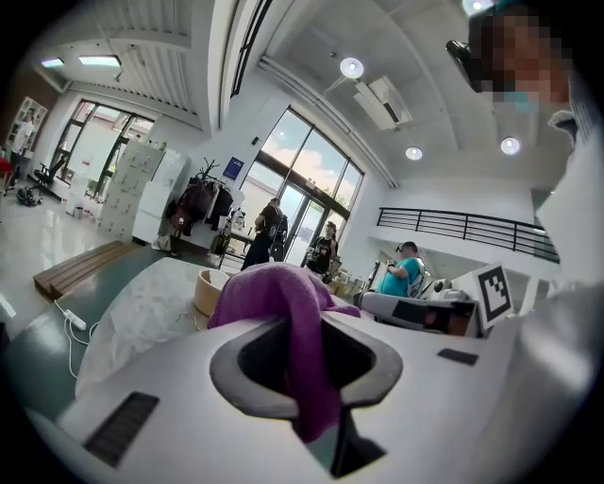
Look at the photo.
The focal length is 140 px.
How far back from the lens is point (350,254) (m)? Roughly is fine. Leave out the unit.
4.9
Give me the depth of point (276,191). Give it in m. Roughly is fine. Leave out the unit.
3.7
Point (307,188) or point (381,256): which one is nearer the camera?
point (307,188)
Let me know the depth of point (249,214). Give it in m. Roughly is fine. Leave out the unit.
3.5
